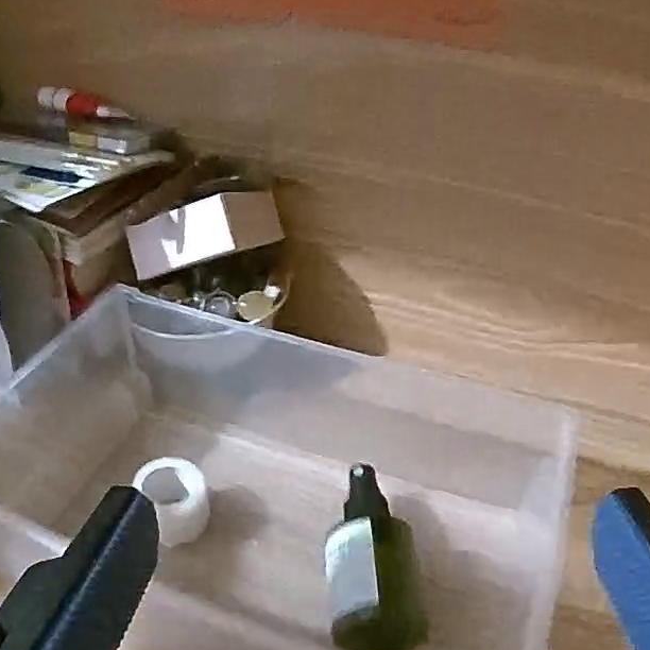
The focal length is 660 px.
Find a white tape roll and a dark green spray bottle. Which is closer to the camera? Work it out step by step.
White tape roll: at (173, 484), depth ≈ 31.2 cm
Dark green spray bottle: at (369, 556), depth ≈ 26.3 cm
Comparison: 26.3 < 31.2
Closer: dark green spray bottle
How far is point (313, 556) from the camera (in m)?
0.309
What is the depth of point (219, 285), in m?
0.393
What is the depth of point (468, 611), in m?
0.288
